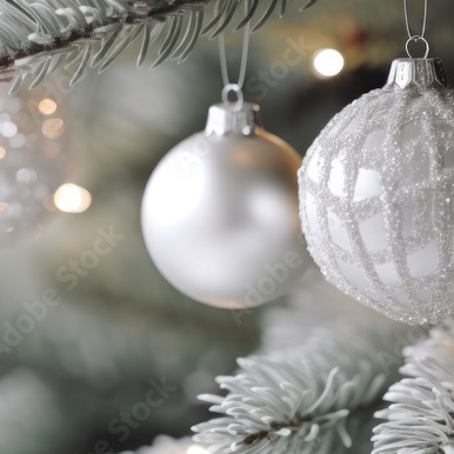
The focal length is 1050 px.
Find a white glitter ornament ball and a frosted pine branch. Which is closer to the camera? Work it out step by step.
White glitter ornament ball: pixel (419, 198), depth ≈ 26.8 cm
Frosted pine branch: pixel (294, 409), depth ≈ 31.3 cm
Comparison: 26.8 < 31.3
Answer: white glitter ornament ball
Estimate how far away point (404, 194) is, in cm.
26.9
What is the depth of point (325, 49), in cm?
43.4
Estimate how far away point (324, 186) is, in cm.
28.2
